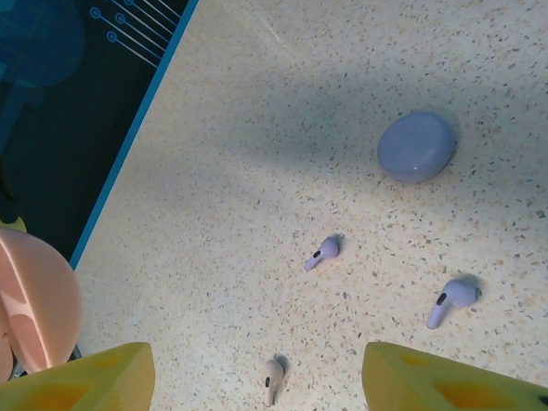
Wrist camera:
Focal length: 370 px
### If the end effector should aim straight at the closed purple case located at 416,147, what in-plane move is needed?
right by 4.1 inches; up by 0.5 inches

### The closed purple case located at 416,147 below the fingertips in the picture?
no

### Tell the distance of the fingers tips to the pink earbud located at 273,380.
7.5 inches

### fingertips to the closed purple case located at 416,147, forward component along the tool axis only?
6.5 inches

